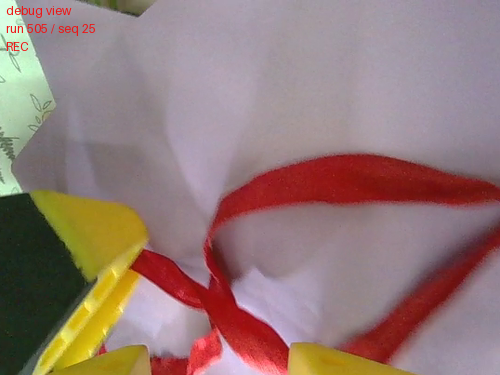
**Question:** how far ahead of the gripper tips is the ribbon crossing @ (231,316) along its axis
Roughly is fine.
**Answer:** ~0.06 m.

